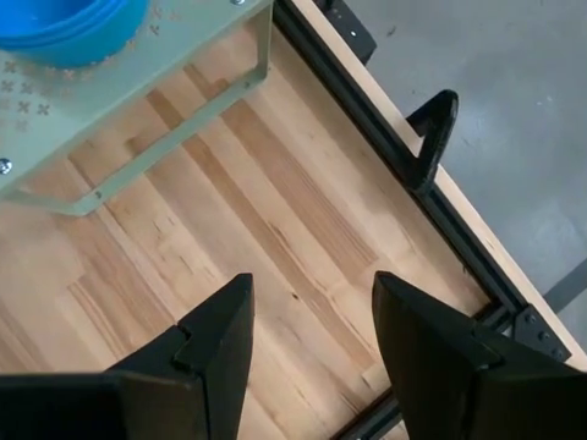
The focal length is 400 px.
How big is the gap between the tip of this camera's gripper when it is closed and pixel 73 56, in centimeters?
19.0

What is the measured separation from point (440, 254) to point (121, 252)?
0.30 metres

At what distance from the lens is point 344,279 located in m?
0.38

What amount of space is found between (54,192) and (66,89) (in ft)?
0.53

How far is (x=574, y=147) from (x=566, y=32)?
0.39m

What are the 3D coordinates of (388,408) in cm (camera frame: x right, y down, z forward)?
(8.5, 17.0, 35.8)

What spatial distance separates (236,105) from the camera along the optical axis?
0.37 metres

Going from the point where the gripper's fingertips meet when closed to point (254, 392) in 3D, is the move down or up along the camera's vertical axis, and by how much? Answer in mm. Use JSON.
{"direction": "down", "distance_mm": 141}

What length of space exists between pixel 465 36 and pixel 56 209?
1384 millimetres

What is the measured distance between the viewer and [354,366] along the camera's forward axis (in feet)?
1.22

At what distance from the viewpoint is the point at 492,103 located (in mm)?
1300

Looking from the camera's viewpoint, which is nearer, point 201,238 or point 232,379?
point 232,379

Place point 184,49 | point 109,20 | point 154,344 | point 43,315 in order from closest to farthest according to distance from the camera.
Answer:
point 154,344, point 109,20, point 184,49, point 43,315

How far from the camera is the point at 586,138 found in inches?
52.33

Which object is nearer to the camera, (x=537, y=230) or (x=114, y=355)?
(x=114, y=355)

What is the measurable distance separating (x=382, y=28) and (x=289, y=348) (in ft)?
3.95

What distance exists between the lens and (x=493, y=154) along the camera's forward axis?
1.29 meters

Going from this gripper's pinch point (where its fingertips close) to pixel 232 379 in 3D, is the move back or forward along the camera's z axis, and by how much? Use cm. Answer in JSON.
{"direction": "back", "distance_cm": 3.3}

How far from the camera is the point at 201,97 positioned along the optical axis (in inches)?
14.62

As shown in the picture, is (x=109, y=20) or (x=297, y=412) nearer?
(x=109, y=20)

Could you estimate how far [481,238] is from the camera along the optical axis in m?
0.38

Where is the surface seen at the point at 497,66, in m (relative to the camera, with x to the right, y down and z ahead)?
(0.664, -0.502, 1.309)

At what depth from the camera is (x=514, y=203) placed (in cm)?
128.8

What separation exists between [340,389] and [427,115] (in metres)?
0.27

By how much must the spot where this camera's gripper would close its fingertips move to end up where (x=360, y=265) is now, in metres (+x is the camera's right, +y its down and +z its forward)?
(0.057, 0.025, 0.269)

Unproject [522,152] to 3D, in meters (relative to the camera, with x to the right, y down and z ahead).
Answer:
(0.741, -0.220, 1.301)

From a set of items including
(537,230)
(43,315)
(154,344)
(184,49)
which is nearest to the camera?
(154,344)
